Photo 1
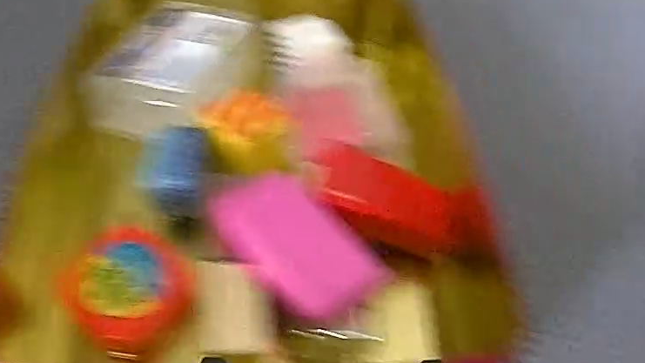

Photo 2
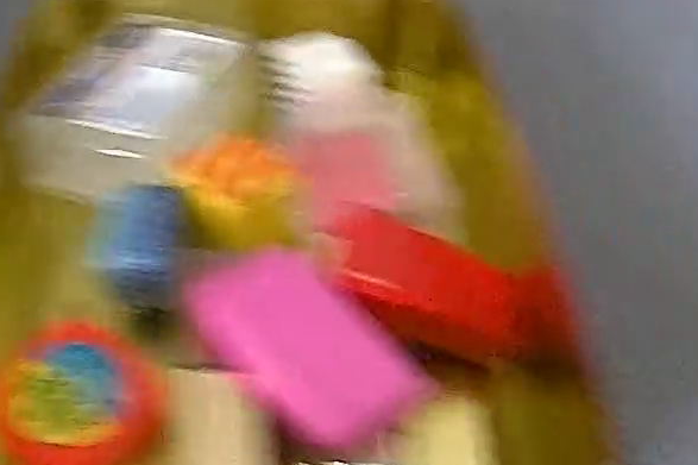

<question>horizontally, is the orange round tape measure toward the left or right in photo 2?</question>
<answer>left</answer>
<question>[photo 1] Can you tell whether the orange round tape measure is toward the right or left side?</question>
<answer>left</answer>
